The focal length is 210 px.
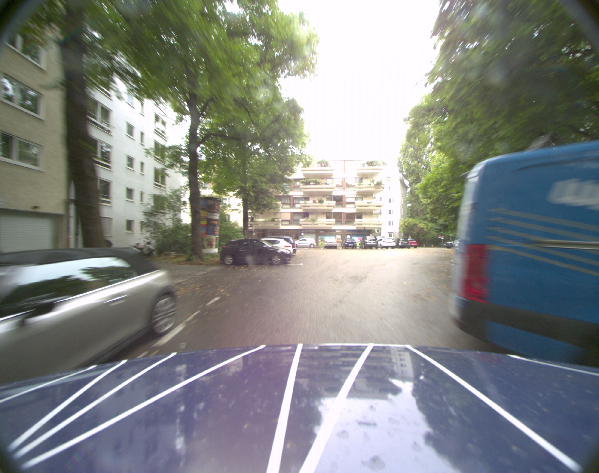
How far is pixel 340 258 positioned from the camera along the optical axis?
1537 centimetres

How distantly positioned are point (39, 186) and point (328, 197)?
3317cm

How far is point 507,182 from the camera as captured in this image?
6.48 feet

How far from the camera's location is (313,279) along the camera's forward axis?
7939 mm

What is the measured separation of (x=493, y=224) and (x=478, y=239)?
0.60ft

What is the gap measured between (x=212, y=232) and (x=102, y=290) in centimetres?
1157

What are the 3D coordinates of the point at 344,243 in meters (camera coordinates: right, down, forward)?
(5.92, 0.58, 28.12)

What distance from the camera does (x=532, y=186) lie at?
188cm

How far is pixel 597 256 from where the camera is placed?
5.33 ft

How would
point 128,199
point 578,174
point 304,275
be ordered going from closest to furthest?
point 578,174 → point 304,275 → point 128,199

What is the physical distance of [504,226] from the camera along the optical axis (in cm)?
195

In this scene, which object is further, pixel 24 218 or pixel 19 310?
pixel 24 218

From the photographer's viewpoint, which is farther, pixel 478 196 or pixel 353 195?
pixel 353 195

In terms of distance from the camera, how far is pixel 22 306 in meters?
2.44

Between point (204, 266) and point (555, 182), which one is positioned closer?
point (555, 182)

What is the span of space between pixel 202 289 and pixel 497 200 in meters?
7.33

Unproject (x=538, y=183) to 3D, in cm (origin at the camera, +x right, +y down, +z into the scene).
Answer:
(210, -49, 186)

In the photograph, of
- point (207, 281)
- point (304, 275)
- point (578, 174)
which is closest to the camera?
point (578, 174)

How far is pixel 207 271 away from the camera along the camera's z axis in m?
10.2

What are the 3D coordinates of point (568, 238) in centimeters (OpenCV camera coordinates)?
(219, 0, 172)

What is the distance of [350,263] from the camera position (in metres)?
12.6

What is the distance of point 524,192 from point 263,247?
34.5 ft

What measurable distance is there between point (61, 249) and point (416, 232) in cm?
5450
